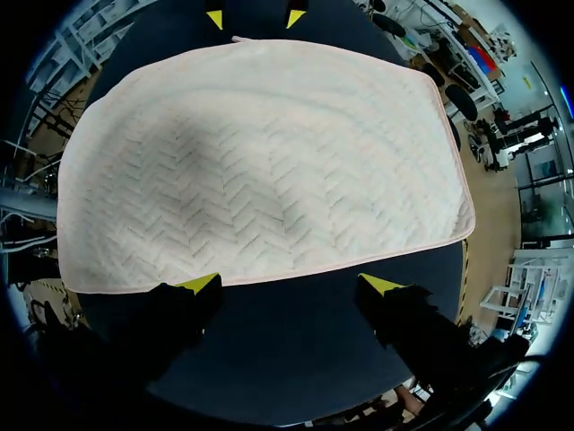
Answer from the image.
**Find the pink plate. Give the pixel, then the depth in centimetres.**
pink plate not visible

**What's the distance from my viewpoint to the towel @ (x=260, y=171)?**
19 cm

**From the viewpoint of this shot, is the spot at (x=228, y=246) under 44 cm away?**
yes

